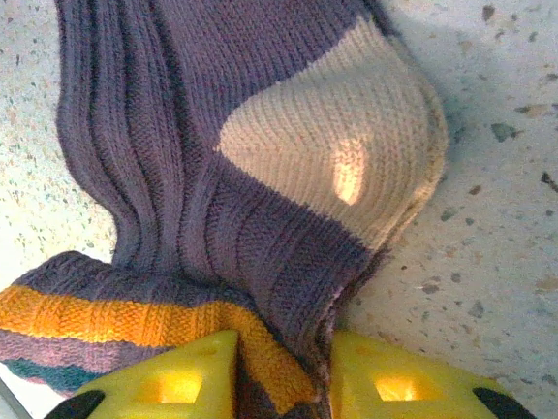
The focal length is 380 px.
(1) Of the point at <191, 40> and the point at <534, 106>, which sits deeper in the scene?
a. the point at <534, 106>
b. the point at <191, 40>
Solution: b
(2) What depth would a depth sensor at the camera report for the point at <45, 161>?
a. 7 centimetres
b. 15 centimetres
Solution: b
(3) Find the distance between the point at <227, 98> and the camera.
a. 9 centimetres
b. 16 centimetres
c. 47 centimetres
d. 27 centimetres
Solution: a
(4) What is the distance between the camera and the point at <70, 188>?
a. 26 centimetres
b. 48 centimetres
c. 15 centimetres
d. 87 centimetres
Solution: c
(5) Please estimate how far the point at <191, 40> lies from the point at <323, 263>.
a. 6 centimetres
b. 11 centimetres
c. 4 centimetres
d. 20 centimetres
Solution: a
